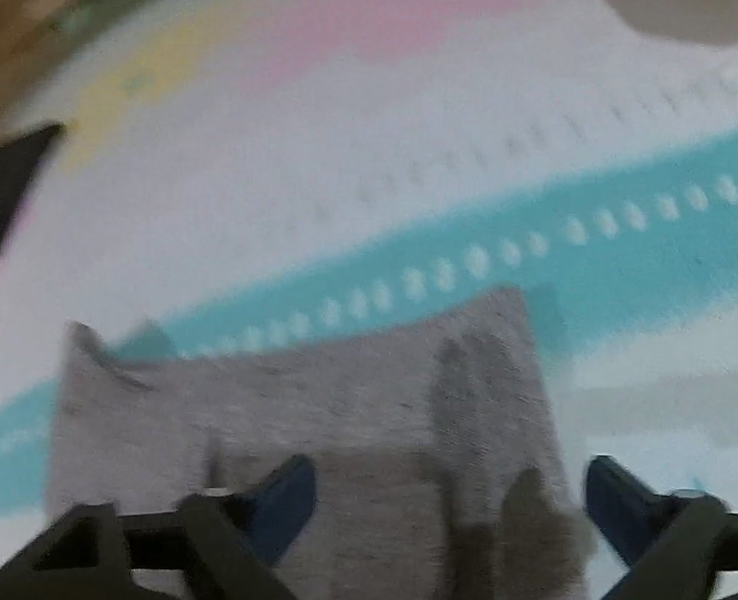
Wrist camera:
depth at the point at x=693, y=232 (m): 0.233
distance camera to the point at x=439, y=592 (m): 0.194
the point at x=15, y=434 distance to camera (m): 0.383
